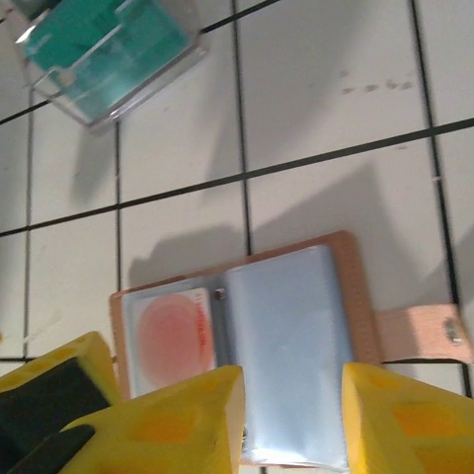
gripper left or right of the credit card @ (166, 336)? right
Toward the teal pack @ (105, 49), does the grey-blue sleeve page @ (288, 346) need to move up or down in the image? up
Answer right or left: where is the credit card @ (166, 336) relative to the card holder @ (357, 296) in the photo? left
With respect to the teal pack @ (105, 49), is the grey-blue sleeve page @ (288, 346) on the right or the left as seen in the photo? right
On screen, must the teal pack @ (105, 49) move down or up to reach the credit card @ (166, 336)? down
Relative to where the teal pack @ (105, 49) is in the frame, is the card holder @ (357, 296) up or down? down
